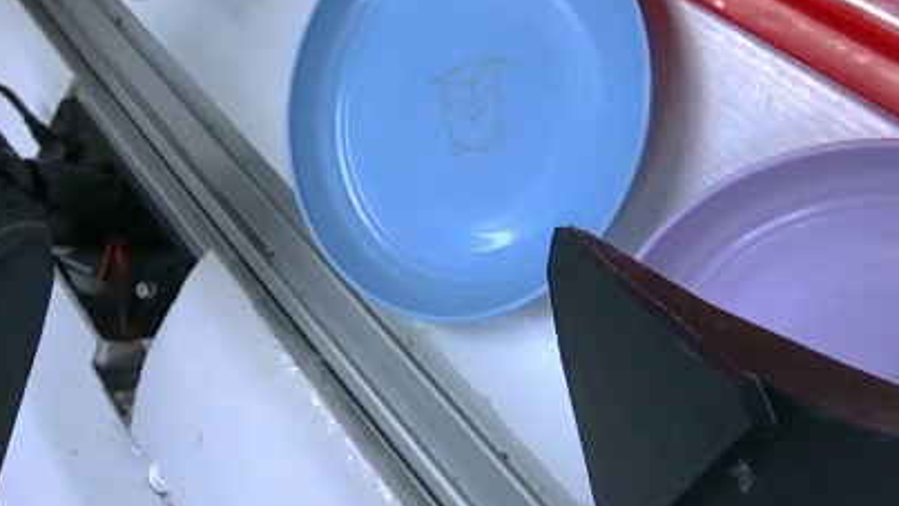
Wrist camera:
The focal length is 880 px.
What is the remaining forward travel for the fingers to reach the lilac plate seen at [868, 275], in m? Still 0.073m.
Would a move to the left bring the gripper in line with the lilac plate seen at [868, 275]? Yes or no? no
